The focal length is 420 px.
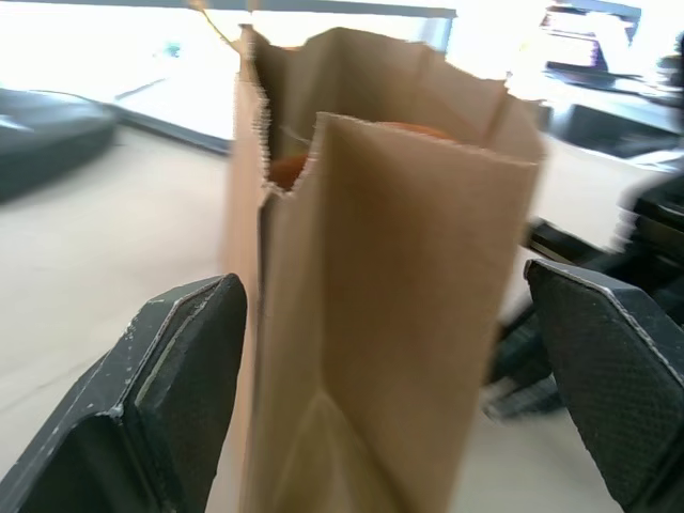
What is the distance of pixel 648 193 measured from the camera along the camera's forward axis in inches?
4.95

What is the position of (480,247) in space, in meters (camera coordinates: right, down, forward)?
(0.031, -0.002, 0.097)

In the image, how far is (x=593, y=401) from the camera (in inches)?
2.86

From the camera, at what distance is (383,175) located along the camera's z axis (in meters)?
0.099

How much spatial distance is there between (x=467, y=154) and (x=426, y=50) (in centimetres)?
8.1

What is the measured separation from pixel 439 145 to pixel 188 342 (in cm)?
6.2

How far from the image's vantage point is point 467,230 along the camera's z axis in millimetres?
96

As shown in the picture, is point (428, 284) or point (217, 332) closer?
point (217, 332)

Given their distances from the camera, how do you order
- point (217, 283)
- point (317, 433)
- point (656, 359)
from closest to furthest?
point (656, 359) → point (217, 283) → point (317, 433)

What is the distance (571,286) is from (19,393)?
0.229 metres

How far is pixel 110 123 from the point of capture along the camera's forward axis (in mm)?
418

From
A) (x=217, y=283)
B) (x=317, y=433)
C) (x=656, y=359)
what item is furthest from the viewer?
(x=317, y=433)

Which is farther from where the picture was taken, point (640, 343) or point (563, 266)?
point (563, 266)

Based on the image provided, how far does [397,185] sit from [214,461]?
6.8 centimetres

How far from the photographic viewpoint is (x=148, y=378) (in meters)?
0.060

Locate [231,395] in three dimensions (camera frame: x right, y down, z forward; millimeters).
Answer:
(-23, 29, 85)

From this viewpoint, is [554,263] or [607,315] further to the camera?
[554,263]

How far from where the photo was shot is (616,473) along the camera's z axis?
0.067m

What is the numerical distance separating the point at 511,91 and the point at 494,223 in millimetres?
50

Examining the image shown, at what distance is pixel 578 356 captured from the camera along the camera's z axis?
0.078m

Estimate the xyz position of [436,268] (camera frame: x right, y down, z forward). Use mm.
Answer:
(23, 3, 104)

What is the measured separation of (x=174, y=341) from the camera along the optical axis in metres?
0.066

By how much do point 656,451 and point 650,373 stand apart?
0.036 feet
